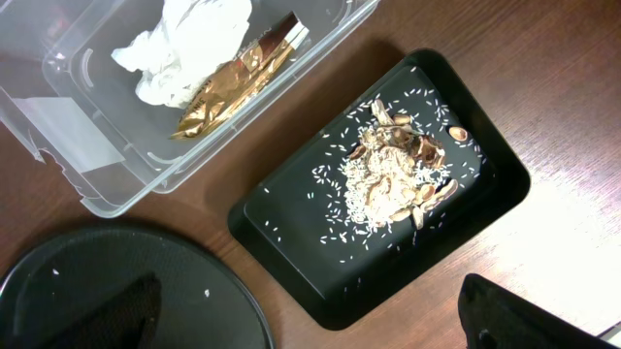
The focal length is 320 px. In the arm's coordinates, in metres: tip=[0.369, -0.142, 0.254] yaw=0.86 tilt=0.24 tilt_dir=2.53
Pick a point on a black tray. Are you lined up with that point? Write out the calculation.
Black tray: pixel (340, 276)
Where the gripper would land: (315, 161)
Gap right in the image ≈ 0.032 m
Gap up in the image ≈ -0.141 m
Image right, in the arm's axes = (cos(yaw), sin(yaw)) = (cos(0.86), sin(0.86)) = (0.652, 0.758)
Image up, in the arm's axes = (-sin(yaw), cos(yaw)) = (-0.758, 0.652)
Move = gap right · image right + gap up · image up = 0.032 · (0.652, 0.758) + (-0.141) · (-0.758, 0.652) = (0.128, -0.068) m
Target = tip + move = (0.369, -0.142) + (0.128, -0.068) = (0.497, -0.210) m
Length of the move = √(0.128² + (-0.068)²) = 0.145 m
Lined up (within 0.02 m)? 0.145 ≥ 0.02, so no
